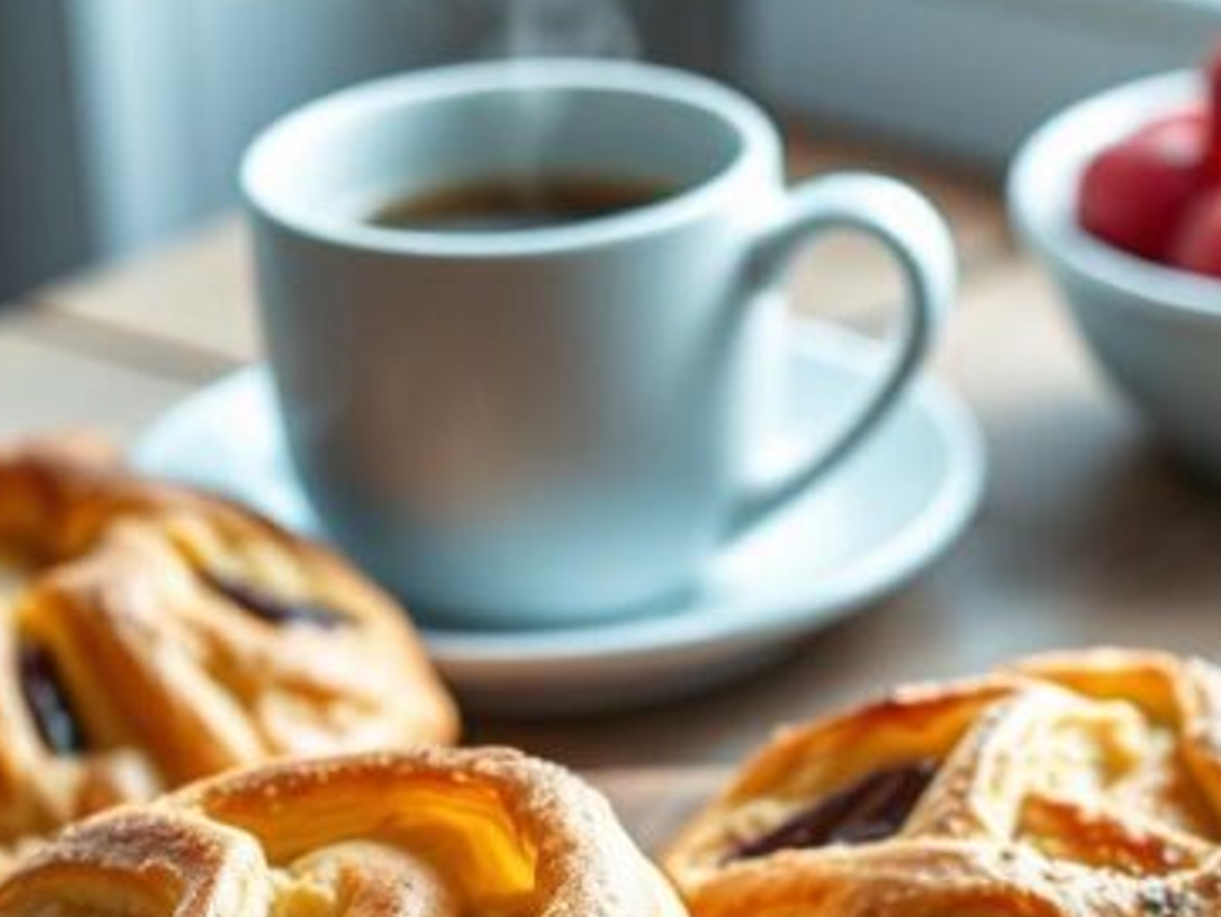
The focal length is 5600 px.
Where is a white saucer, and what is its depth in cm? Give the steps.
Position in the image: (742, 583)
Endpoints: (136, 465), (975, 516)
Apparent span = √((975 − 136)² + (516 − 465)²) = 841 px
Actual span ≈ 14.3 cm
Distance from the camera = focal length × actual span / apparent span = 5600 × 14.3 / 841 = 95.2 cm
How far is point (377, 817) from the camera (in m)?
0.76
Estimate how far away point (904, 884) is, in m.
0.76
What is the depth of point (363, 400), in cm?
90.2
